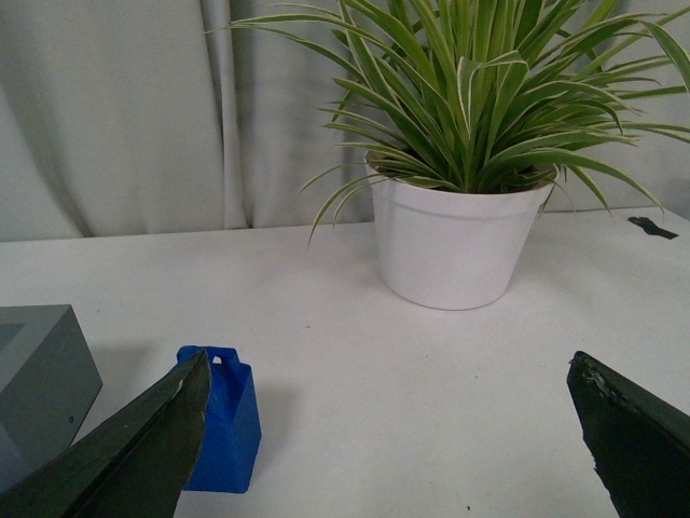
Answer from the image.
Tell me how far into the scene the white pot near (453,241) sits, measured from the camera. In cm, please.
37.9

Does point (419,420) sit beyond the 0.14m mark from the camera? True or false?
true

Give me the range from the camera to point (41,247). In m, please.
0.550

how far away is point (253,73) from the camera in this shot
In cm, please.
47.1

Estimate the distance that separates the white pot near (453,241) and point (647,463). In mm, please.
311

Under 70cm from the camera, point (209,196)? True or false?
true

